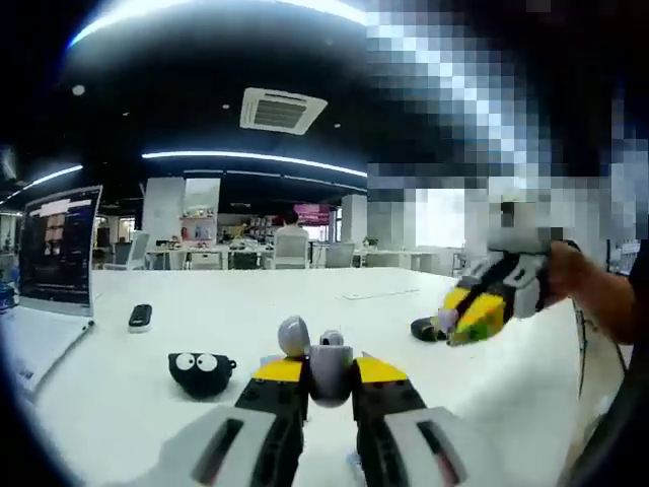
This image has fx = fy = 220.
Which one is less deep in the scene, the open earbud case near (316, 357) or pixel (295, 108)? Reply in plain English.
From the camera's viewpoint, the closer of the open earbud case near (316, 357) and pixel (295, 108) is the open earbud case near (316, 357).
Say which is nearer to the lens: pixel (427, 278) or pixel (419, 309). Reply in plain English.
When pixel (427, 278) and pixel (419, 309) are compared by distance to the camera, the closer is pixel (419, 309).
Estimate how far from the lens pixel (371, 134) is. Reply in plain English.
The distance from the camera to pixel (371, 134) is 2889 mm.
